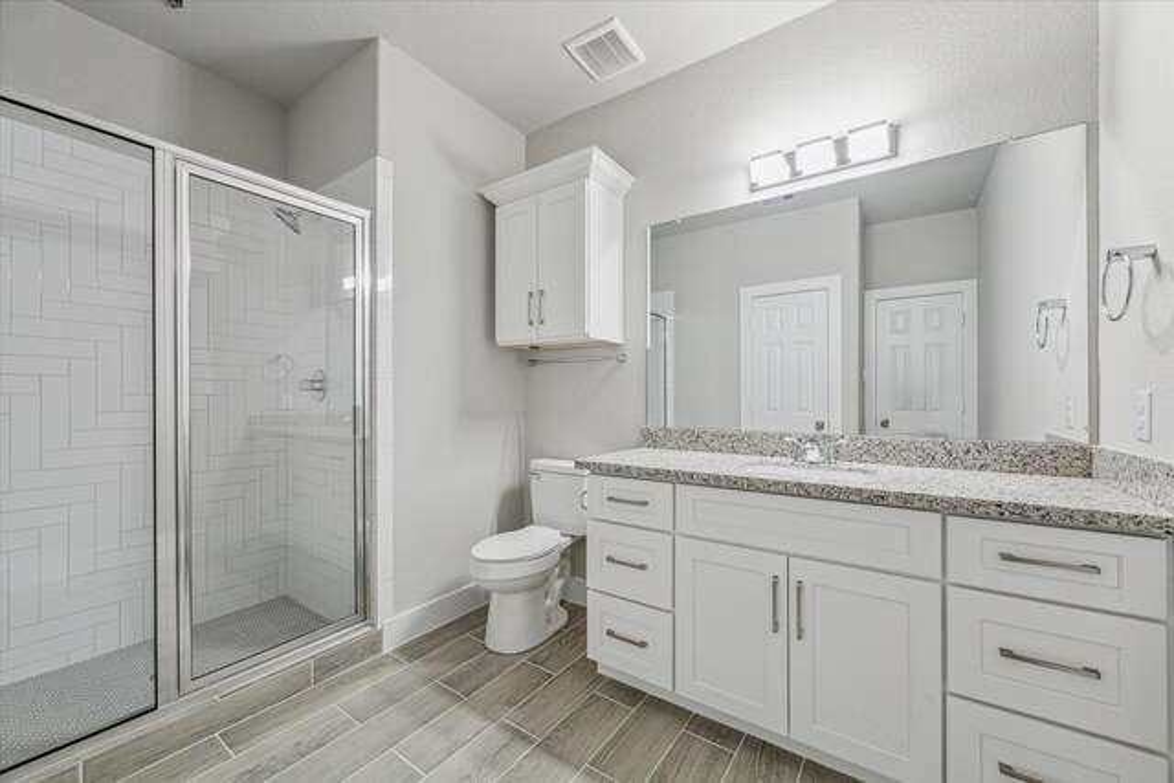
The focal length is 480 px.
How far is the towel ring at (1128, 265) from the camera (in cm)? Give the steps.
Edges: (1116, 247), (1116, 322)
Real span: about 19.0 cm
Span in pixels = 322 - 247 = 75 px
Depth = focal length * real span / span in pixels = 480 * 19.0 / 75 = 121.6 cm
